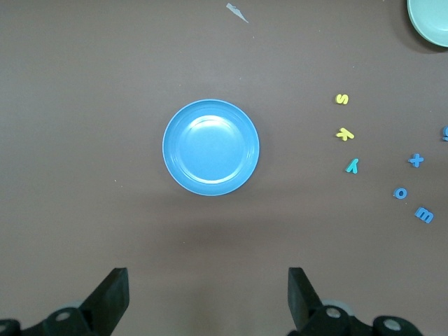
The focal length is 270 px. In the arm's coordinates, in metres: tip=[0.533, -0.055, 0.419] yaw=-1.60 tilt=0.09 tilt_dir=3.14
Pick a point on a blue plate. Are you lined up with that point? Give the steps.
Blue plate: at (211, 147)
Where the gripper would land: (220, 165)
Error right in the picture ≈ -0.018 m
Error up in the picture ≈ 0.038 m
Picture right, in the arm's axes = (cos(yaw), sin(yaw)) = (cos(-1.60), sin(-1.60)) = (-0.029, -1.000)
Picture up, in the arm's axes = (-sin(yaw), cos(yaw)) = (1.000, -0.029)
Move = error right × picture right + error up × picture up = -0.018 × (-0.029, -1.000) + 0.038 × (1.000, -0.029) = (0.039, 0.017) m
Target = tip + move = (0.533, -0.055) + (0.039, 0.017) = (0.572, -0.038) m
Distance to move = √(0.039² + 0.017²) = 0.043 m
Lined up (within 0.02 m)? 0.043 ≥ 0.02, so no
